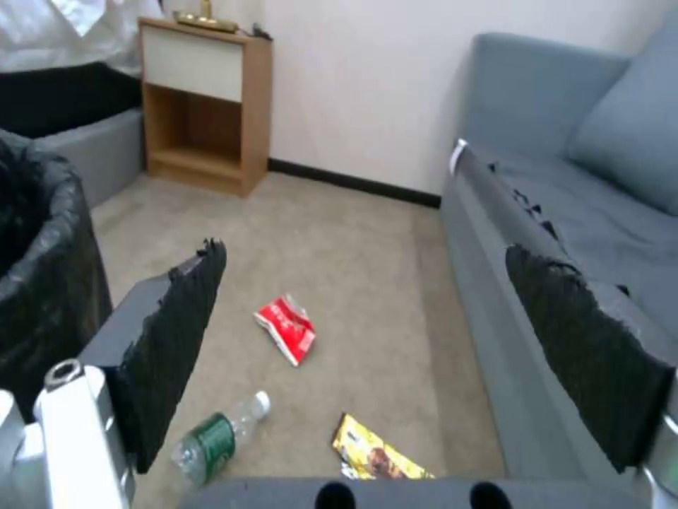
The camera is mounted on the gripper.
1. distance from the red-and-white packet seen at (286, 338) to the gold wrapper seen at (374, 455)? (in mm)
Around 283 millimetres, point to point.
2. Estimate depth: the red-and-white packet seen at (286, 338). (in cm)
77.2 centimetres, roughly.
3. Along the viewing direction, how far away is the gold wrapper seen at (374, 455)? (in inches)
The depth is 23.1 inches.
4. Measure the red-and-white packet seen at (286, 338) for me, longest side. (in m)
close to 0.151 metres
